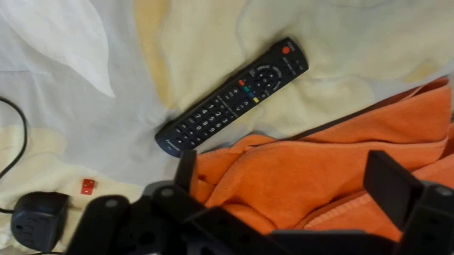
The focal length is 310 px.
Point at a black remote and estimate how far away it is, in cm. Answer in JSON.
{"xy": [279, 66], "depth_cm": 36.6}
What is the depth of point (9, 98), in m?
0.385
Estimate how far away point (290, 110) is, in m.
0.408
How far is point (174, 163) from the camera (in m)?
0.440
